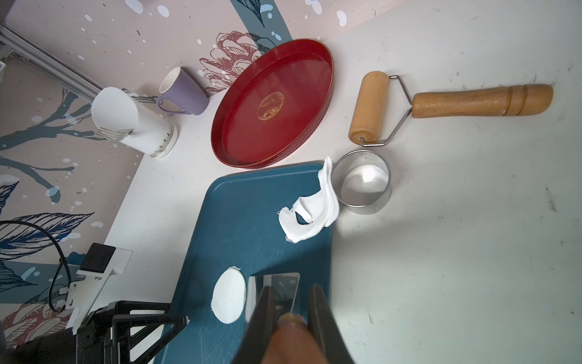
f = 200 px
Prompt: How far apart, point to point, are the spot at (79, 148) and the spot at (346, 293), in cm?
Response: 82.1 centimetres

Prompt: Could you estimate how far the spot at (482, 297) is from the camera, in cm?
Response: 17.9 centimetres

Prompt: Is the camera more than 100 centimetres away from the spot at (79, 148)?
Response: nope

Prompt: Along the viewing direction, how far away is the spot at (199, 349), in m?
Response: 0.286 metres

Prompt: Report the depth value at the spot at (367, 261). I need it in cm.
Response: 23.4 centimetres

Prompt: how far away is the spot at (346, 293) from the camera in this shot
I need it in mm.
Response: 231 millimetres

